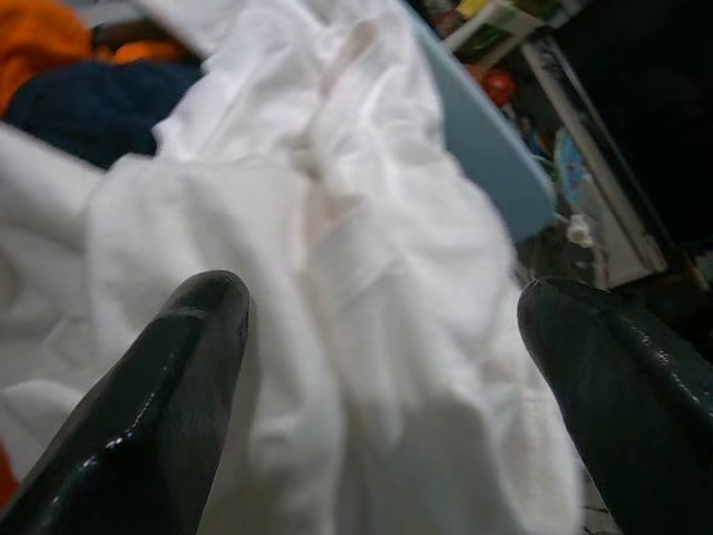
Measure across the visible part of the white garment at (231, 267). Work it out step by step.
Real size ~ 16.2 cm
Edge pixels: (19, 267), (509, 267)
Size in the image = 509 - 19 = 490 px
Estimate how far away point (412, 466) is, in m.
0.11
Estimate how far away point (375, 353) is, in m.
0.12
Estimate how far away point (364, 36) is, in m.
0.30
